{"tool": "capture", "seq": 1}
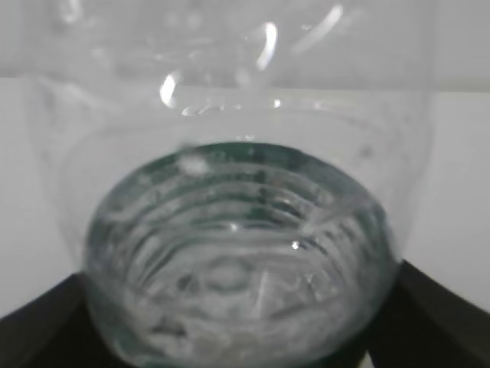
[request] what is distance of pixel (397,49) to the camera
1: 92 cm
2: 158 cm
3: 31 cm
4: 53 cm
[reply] 3
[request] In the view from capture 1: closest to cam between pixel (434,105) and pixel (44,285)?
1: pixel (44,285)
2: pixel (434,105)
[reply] 1
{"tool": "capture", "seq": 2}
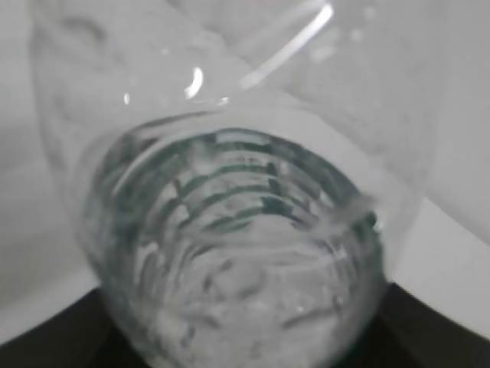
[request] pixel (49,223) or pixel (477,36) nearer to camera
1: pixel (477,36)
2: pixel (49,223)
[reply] 2
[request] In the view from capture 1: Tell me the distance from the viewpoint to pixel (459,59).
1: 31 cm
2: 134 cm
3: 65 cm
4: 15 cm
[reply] 1
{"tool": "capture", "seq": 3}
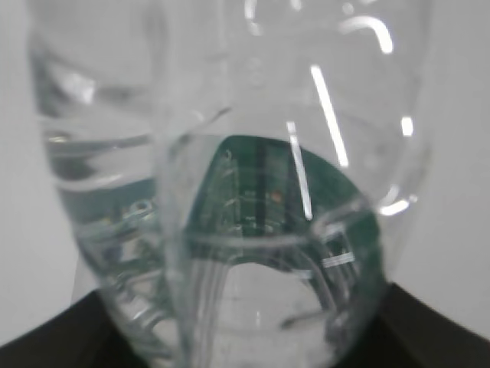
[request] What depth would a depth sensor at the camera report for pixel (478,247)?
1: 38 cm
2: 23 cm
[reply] 2
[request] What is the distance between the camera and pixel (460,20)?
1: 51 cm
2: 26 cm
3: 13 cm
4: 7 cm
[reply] 2
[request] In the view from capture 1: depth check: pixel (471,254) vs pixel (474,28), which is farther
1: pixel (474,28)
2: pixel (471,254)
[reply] 1
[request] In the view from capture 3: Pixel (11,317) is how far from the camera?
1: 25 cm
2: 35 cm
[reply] 2
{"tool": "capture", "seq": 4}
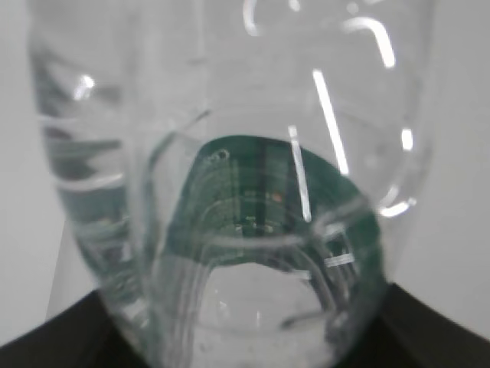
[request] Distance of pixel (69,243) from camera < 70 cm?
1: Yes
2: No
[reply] 1
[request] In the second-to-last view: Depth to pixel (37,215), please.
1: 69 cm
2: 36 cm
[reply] 2
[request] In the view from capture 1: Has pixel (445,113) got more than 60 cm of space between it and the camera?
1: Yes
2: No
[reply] 2
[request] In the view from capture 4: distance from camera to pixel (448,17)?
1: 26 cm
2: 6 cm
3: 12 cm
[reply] 1
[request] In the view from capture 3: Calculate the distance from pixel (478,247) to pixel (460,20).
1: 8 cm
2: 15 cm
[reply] 2
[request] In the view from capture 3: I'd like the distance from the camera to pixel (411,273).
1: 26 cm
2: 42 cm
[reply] 1
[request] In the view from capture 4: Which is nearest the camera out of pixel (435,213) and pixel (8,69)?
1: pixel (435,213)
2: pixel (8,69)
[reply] 1
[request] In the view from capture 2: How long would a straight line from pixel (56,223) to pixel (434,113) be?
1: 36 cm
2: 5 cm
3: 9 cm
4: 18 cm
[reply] 1
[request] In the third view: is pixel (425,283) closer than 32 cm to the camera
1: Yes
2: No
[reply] 1
